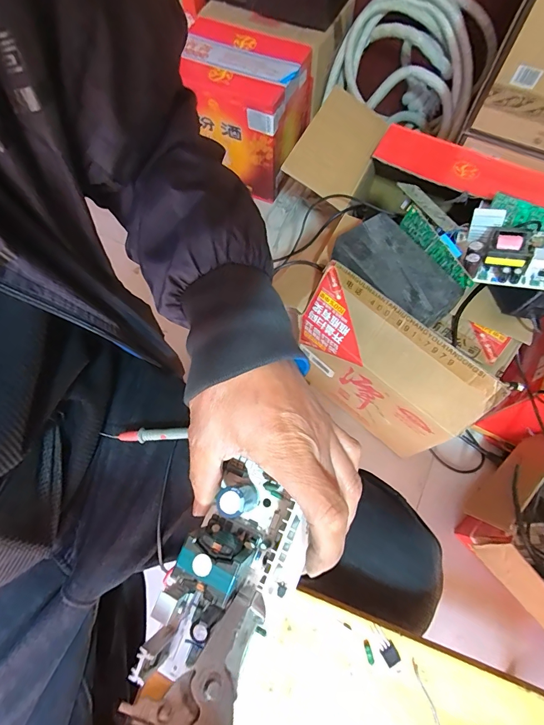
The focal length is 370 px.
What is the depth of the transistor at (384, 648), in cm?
23.9
